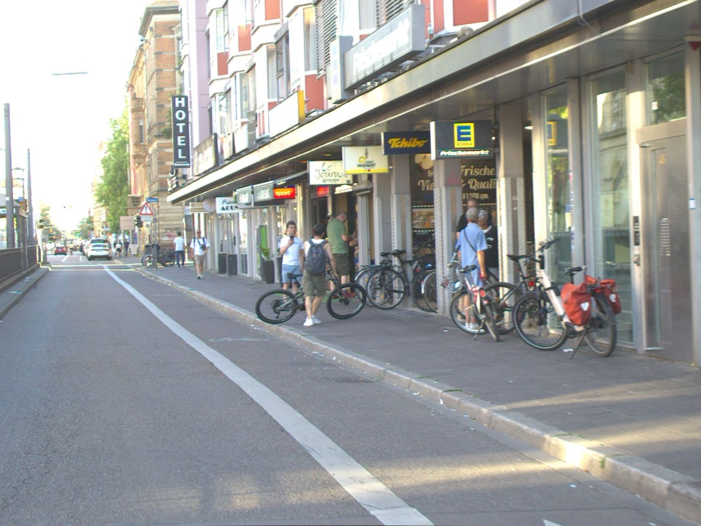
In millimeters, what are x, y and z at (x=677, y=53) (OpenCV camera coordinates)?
(3099, -1976, 14288)

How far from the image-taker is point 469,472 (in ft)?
32.2

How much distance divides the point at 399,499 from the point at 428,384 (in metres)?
5.68

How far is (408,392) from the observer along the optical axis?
14.8 metres

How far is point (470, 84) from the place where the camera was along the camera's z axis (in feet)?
60.2

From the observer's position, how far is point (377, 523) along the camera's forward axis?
322 inches

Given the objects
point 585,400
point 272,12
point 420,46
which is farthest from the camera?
point 272,12

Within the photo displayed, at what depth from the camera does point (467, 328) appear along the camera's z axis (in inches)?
754

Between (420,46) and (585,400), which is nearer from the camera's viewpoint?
(585,400)

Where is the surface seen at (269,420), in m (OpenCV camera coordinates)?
(-0.68, 1.30, 12.47)

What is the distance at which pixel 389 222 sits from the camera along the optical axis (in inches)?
1120

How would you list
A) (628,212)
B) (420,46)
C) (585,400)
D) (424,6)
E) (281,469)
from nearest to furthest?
(281,469) < (585,400) < (628,212) < (420,46) < (424,6)

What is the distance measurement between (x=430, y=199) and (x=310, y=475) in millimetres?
19055

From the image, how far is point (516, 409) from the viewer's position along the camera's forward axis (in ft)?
40.1

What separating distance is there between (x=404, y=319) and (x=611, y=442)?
47.5ft

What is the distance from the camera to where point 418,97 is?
2047 centimetres

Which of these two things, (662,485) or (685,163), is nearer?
(662,485)

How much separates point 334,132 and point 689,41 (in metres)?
14.4

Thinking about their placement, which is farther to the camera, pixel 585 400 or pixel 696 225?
pixel 696 225

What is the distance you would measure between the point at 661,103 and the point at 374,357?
5032mm

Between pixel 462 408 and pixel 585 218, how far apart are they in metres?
4.45

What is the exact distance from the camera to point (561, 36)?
14412 mm

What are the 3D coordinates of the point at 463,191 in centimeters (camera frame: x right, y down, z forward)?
(175, -109, 2319)
